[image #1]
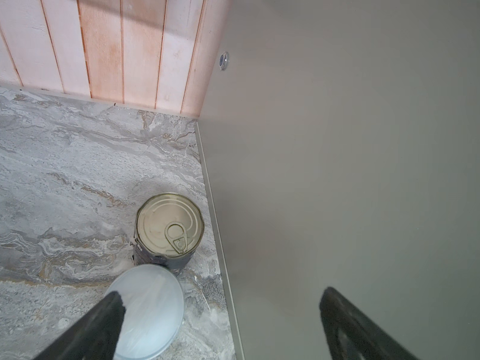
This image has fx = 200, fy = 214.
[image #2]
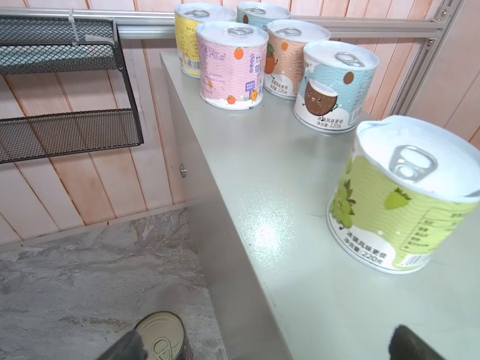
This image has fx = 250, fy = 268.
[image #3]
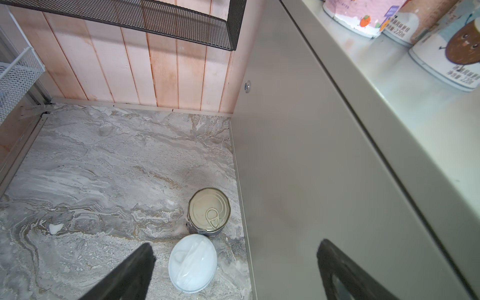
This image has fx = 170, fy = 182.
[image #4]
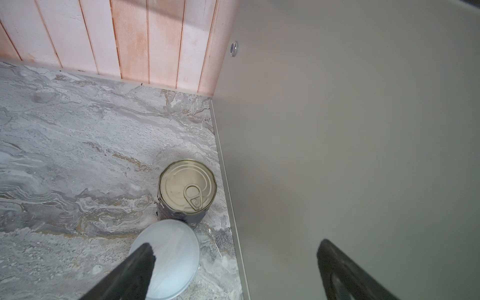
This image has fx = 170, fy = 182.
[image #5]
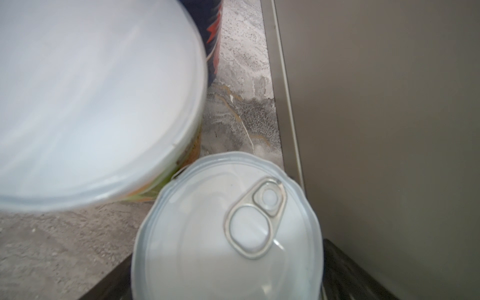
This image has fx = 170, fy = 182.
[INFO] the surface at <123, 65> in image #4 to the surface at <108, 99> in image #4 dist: 11 centimetres
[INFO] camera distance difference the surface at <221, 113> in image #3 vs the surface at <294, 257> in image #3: 36 centimetres
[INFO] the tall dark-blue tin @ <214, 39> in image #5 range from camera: 10 centimetres
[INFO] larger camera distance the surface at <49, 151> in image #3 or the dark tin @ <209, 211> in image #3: the surface at <49, 151> in image #3
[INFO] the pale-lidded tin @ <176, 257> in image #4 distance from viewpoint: 19 centimetres
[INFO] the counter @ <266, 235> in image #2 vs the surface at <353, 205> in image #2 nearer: the surface at <353, 205> in image #2
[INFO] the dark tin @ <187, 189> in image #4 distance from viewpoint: 21 centimetres
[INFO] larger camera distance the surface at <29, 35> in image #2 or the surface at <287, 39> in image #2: the surface at <29, 35> in image #2
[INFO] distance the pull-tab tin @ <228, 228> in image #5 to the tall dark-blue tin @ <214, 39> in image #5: 10 centimetres
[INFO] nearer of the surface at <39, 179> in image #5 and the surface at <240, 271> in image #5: the surface at <39, 179> in image #5
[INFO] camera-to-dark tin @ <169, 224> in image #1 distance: 21 centimetres
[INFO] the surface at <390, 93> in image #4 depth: 10 centimetres
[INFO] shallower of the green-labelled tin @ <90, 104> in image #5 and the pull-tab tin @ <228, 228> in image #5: the green-labelled tin
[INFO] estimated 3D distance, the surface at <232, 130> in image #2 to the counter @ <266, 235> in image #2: 13 centimetres
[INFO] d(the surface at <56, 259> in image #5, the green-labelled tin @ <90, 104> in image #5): 12 centimetres
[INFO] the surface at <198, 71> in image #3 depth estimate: 48 centimetres
